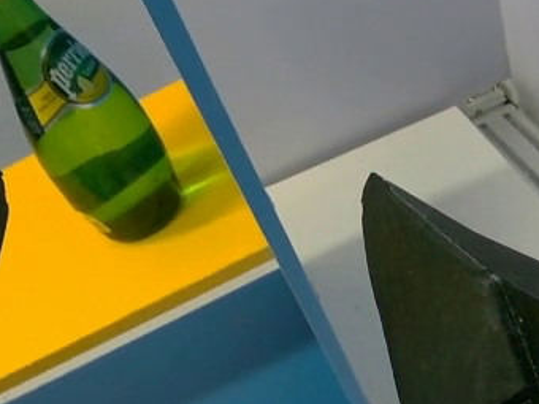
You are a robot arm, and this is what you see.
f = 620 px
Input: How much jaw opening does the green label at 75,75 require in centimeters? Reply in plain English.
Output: Side to side, the width of the green label at 75,75 is about 4 centimetres.
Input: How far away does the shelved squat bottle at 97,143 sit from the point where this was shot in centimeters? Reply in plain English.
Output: The range from the camera to the shelved squat bottle at 97,143 is 34 centimetres.
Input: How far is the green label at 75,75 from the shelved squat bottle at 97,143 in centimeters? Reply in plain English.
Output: The real-world distance between the green label at 75,75 and the shelved squat bottle at 97,143 is approximately 4 centimetres.
